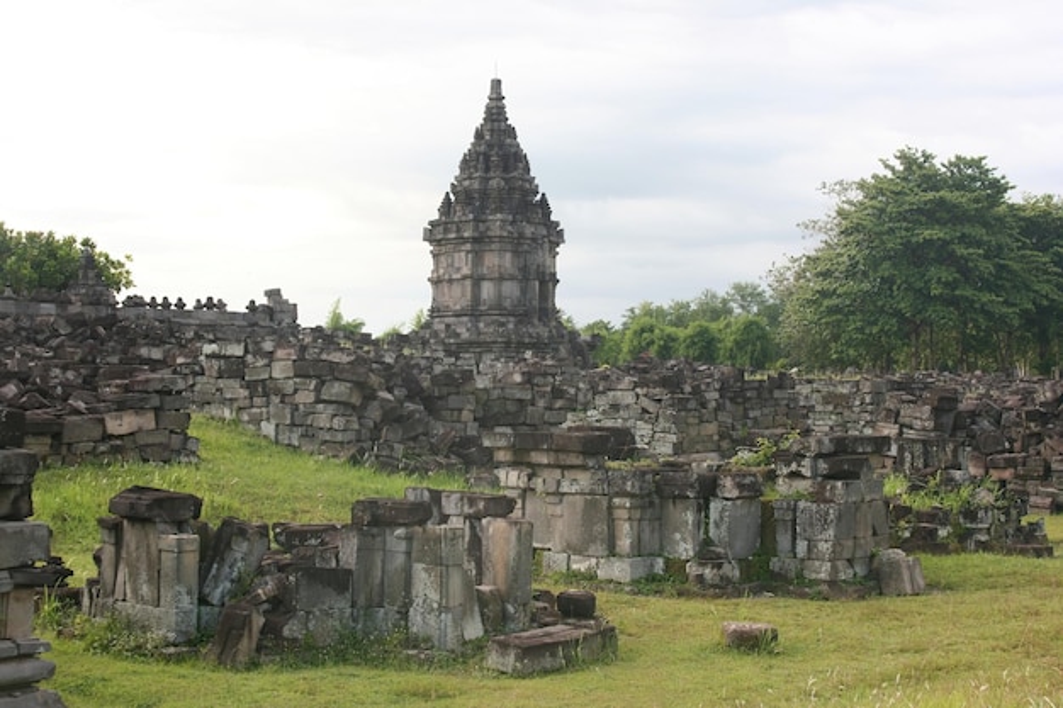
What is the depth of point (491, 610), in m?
10.59
